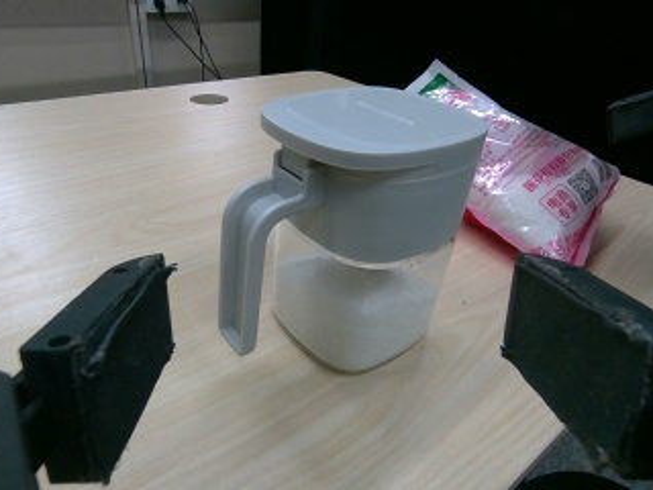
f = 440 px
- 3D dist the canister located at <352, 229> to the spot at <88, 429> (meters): 0.117
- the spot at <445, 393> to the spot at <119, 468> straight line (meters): 0.142
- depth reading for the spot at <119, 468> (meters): 0.162
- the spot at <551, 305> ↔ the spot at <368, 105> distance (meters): 0.128
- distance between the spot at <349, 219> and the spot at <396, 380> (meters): 0.091
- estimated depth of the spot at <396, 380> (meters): 0.212
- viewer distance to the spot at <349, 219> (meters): 0.165
